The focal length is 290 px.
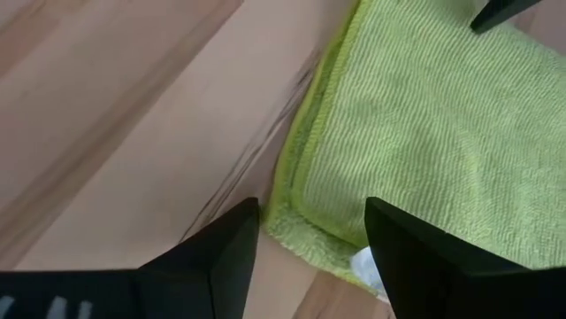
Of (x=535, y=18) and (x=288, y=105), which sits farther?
(x=535, y=18)

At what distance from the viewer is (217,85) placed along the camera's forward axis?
0.353 ft

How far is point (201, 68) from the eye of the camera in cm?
10.7

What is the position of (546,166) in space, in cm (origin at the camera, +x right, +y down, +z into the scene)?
(13.5, 0.3, 14.4)

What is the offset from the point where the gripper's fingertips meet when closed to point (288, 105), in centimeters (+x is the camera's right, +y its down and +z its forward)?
(-0.8, -4.0, 0.5)

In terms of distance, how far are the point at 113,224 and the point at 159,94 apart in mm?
46

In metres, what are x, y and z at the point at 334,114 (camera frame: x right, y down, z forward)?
(0.021, -0.019, 0.116)

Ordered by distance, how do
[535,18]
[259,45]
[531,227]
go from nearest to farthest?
[259,45], [531,227], [535,18]

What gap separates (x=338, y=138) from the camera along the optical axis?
114mm

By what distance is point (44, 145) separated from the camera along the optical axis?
89 millimetres

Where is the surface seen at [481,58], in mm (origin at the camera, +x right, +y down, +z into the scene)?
(99, -51, 142)

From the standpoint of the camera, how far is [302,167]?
109 mm

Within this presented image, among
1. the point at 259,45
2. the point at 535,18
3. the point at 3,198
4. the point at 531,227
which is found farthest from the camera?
the point at 535,18

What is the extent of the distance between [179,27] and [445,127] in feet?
0.39

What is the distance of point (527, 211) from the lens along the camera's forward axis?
13.6 cm

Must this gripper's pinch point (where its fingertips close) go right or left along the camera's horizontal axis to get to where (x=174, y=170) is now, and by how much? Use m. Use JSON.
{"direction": "left", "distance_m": 0.048}

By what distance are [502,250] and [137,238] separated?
0.15 metres

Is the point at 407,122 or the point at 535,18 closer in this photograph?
the point at 407,122

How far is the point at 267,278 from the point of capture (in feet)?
0.33

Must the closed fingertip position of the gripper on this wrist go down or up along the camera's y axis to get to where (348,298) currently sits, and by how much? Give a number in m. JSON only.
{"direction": "down", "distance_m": 0.034}

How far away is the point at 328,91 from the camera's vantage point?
118mm

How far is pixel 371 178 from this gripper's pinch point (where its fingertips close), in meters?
0.03

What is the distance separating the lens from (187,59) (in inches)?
4.17

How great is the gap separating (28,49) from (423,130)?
151mm

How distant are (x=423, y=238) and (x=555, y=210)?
0.410 ft

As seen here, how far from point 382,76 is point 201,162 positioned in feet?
0.28

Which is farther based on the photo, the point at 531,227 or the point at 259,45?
the point at 531,227
